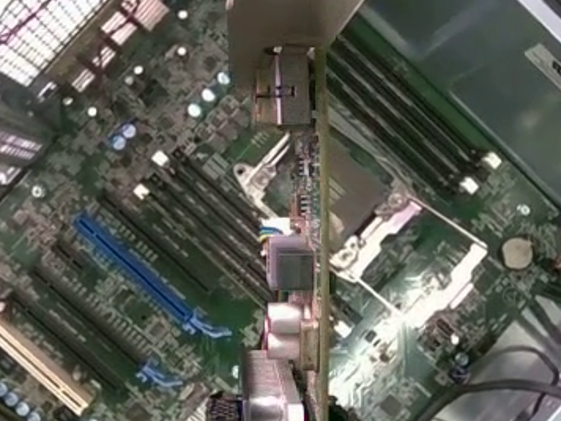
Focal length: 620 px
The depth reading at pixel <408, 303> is 386 mm.
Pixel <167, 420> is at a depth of 374 mm.
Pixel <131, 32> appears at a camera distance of 346 mm.
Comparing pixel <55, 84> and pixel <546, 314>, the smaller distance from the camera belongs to pixel <55, 84>.
